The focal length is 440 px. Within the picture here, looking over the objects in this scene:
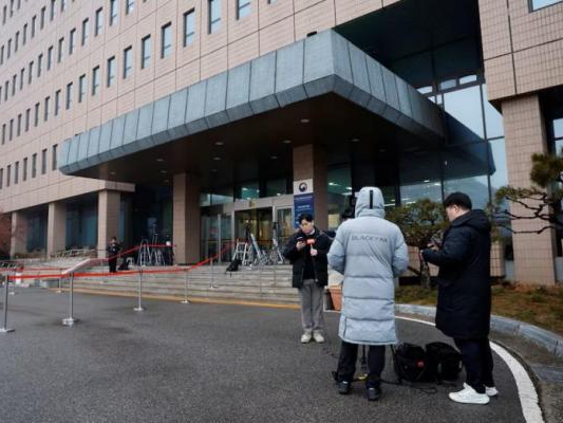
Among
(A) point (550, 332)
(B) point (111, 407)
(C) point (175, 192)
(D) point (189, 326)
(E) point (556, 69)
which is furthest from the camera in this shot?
(C) point (175, 192)

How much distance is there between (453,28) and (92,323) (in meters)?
15.1

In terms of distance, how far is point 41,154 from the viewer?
1302 inches

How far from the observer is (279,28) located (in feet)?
58.2

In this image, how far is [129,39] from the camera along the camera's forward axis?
85.3ft

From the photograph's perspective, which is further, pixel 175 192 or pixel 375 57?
pixel 175 192

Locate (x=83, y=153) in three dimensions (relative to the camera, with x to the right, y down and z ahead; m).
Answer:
(-8.97, -2.61, 19.63)

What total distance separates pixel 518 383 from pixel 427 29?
47.5ft

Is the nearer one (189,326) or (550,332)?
(550,332)

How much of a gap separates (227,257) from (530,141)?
568 inches

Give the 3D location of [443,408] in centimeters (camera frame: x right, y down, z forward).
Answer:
(134, 163, 364)

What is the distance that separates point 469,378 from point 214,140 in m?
13.6

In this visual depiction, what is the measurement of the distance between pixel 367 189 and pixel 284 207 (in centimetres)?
1487

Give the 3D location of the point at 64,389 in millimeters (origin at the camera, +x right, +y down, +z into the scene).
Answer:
(-2082, 1711, 4153)

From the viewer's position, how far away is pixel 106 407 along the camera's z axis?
3.66 metres

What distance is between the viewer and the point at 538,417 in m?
3.45

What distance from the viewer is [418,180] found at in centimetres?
1688

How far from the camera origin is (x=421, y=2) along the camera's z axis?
14192mm

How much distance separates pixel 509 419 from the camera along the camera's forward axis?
3.42m

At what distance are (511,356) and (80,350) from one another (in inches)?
221

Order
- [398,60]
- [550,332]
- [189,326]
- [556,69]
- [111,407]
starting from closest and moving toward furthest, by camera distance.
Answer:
[111,407] < [550,332] < [189,326] < [556,69] < [398,60]

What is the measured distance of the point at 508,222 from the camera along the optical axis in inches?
501

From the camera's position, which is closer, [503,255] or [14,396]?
[14,396]
